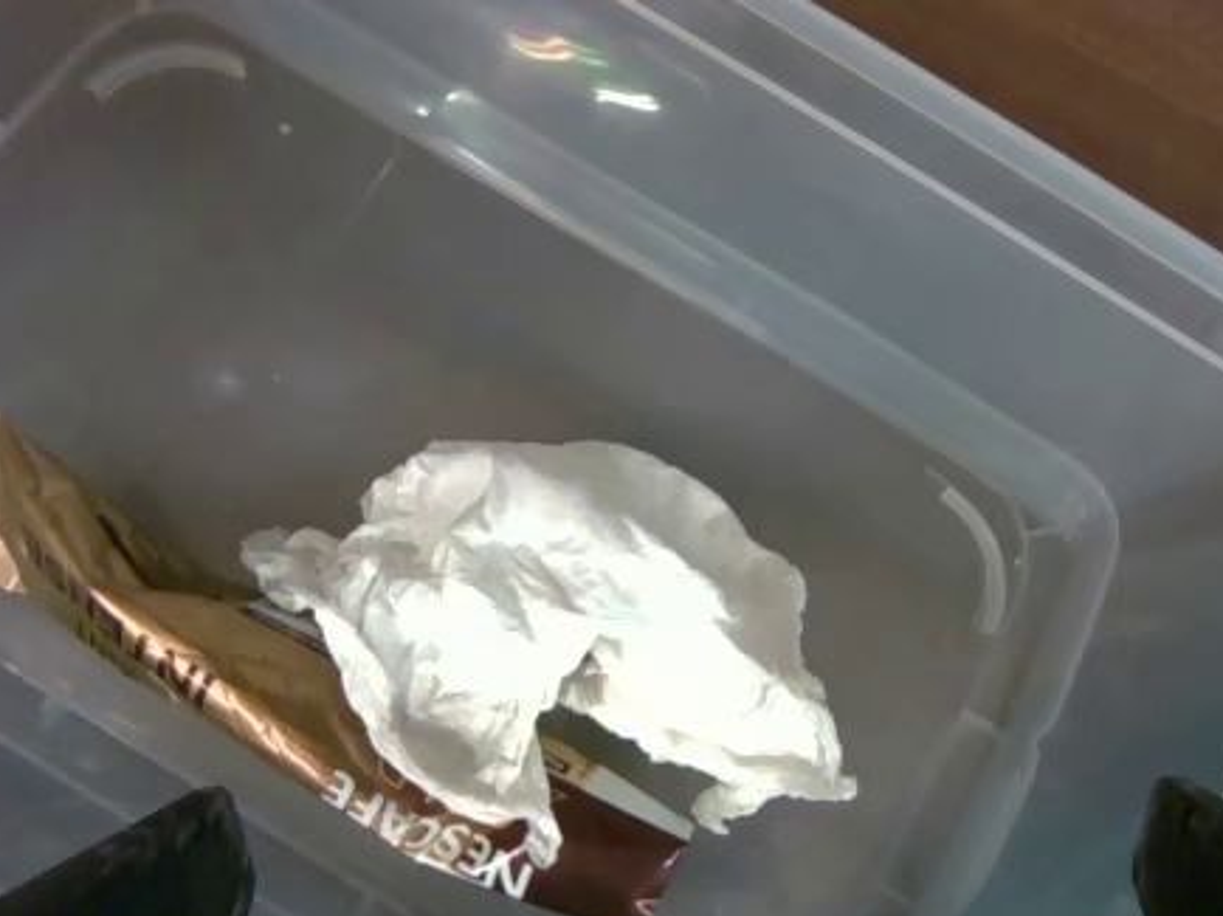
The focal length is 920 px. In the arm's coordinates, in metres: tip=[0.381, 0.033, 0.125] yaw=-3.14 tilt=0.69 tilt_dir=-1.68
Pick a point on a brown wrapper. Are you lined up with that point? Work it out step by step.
Brown wrapper: pixel (32, 536)
Going straight down, the gripper lands at: (650, 774)
Offset right in the image ≈ -0.129 m
Offset up in the image ≈ 0.047 m
Image right, in the arm's axes = (cos(yaw), sin(yaw)) = (cos(-3.14), sin(-3.14)) = (-1.000, -0.002)
Image up, in the arm's axes = (-sin(yaw), cos(yaw)) = (0.002, -1.000)
Move = offset right * image right + offset up * image up = -0.129 * (-1.000, -0.002) + 0.047 * (0.002, -1.000) = (0.129, -0.047) m
New position = tip + move = (0.381, 0.033) + (0.129, -0.047) = (0.510, -0.014) m
Distance to move = sqrt(0.129^2 + (-0.047)^2) = 0.137 m
Lined up (within 0.02 m)? 0.137 >= 0.02, so no
